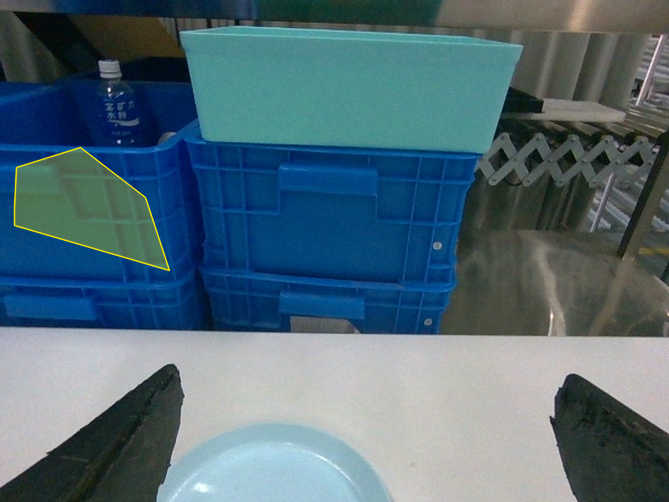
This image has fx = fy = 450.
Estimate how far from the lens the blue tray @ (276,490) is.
Roughly 35.0 centimetres.
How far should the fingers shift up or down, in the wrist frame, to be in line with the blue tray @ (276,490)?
Down: 24.7 centimetres.
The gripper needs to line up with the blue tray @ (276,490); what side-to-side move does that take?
Left: 5.1 centimetres.
